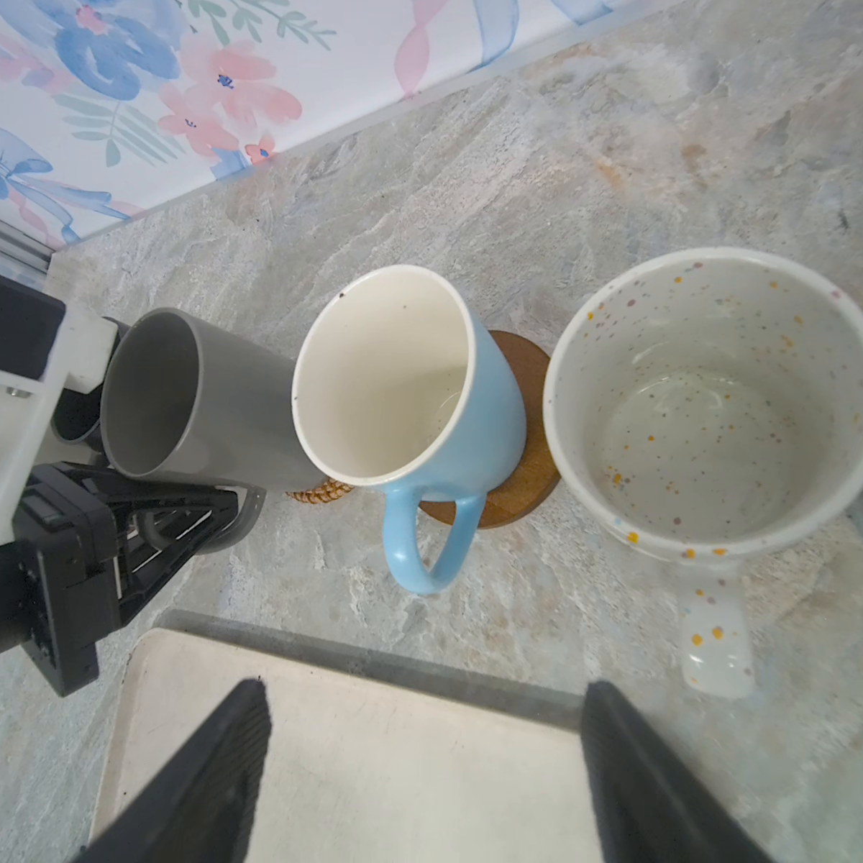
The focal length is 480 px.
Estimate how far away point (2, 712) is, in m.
0.45
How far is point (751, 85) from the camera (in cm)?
26.0
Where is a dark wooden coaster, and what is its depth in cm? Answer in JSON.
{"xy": [525, 490], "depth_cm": 25.4}
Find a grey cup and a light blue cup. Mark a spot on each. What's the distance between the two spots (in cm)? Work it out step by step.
Grey cup: at (198, 390), depth ≈ 21.5 cm
Light blue cup: at (367, 408), depth ≈ 23.2 cm
Difference in the image plane ≈ 7.2 cm
Depth difference = 23.2 - 21.5 = 1.7 cm
Total distance = √(difference in the image plane² + depth difference²) = √(7.2² + 1.7²) = 7.4 cm
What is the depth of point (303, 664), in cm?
28.7
